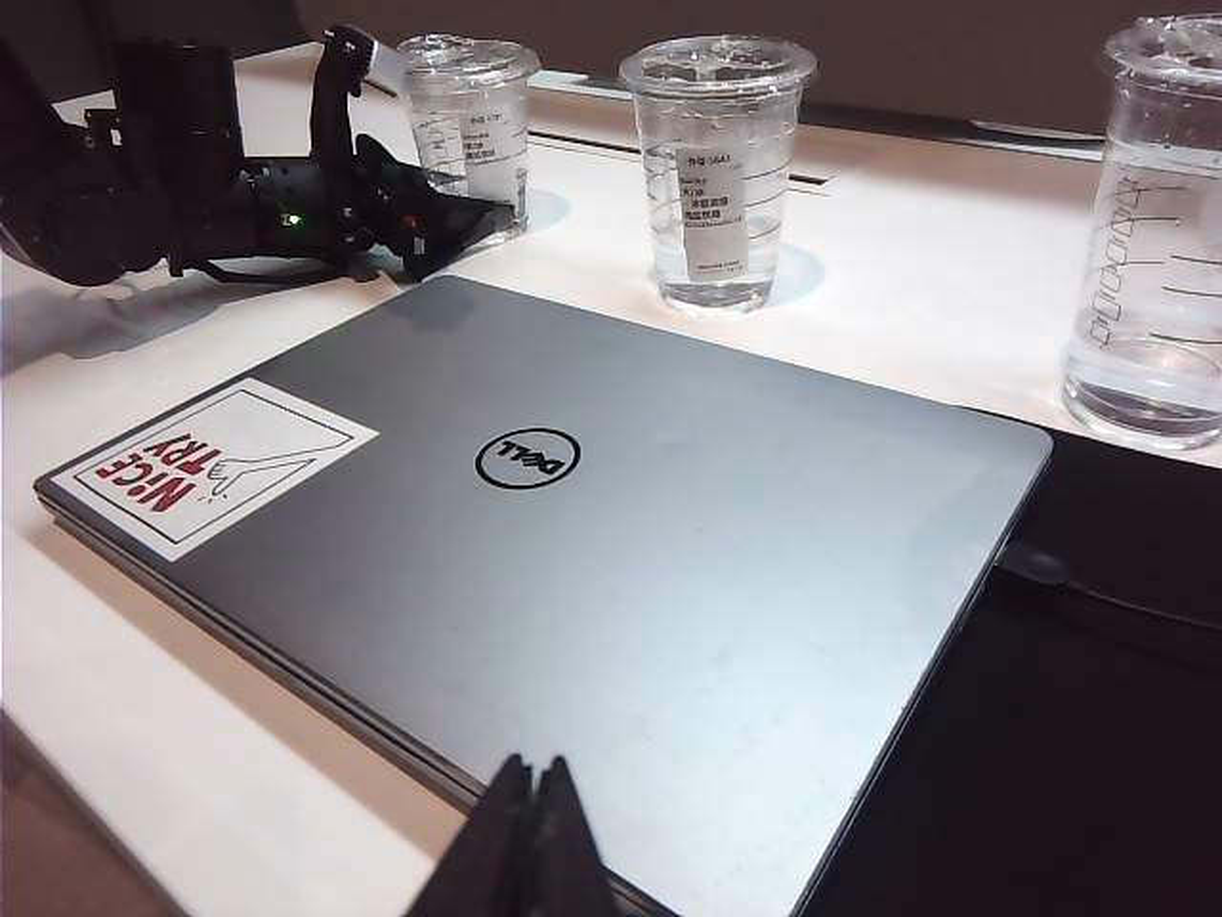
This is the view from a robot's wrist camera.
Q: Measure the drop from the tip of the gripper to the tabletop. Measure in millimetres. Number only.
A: 127
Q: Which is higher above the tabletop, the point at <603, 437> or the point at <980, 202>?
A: point at <603, 437>
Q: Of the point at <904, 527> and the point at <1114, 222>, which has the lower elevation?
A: point at <904, 527>
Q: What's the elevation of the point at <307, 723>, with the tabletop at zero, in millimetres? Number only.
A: 0
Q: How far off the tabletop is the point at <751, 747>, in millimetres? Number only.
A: 24
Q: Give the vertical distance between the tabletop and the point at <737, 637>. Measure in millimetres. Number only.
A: 24
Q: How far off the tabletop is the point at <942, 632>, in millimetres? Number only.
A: 24
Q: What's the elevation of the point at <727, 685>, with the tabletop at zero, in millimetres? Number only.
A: 24
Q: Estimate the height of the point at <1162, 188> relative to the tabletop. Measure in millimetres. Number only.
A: 104
